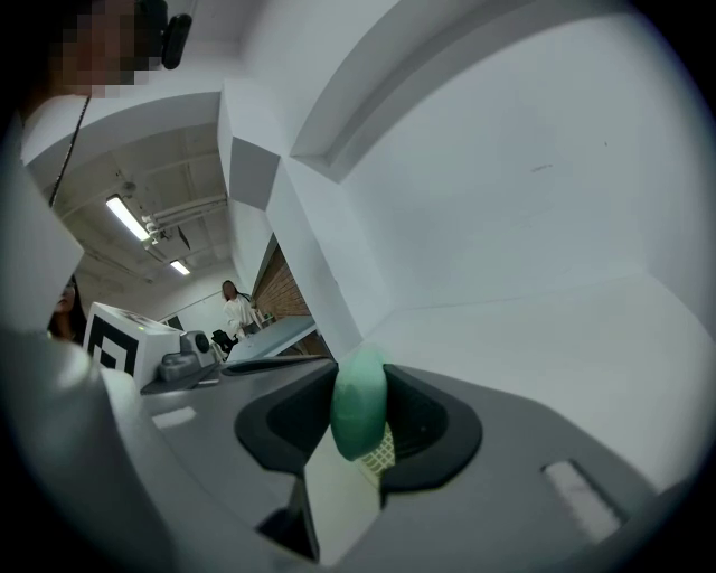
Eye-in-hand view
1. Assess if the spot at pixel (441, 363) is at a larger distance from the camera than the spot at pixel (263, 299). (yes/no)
no
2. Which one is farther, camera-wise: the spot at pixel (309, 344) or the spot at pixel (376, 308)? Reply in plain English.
Of the spot at pixel (309, 344) and the spot at pixel (376, 308), the more remote from the camera is the spot at pixel (309, 344).
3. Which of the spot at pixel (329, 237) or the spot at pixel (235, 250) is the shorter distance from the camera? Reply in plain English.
Of the spot at pixel (235, 250) and the spot at pixel (329, 237), the one nearer the lens is the spot at pixel (329, 237).
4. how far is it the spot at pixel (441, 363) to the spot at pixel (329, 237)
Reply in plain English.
The spot at pixel (441, 363) and the spot at pixel (329, 237) are 0.481m apart.
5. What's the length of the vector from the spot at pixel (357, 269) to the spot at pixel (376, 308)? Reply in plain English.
Measured point to point, the spot at pixel (357, 269) and the spot at pixel (376, 308) are 0.159m apart.
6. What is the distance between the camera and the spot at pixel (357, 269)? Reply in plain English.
The camera depth at the spot at pixel (357, 269) is 0.596m.
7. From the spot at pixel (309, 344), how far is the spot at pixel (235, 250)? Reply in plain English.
The spot at pixel (309, 344) and the spot at pixel (235, 250) sit about 2.709m from each other.
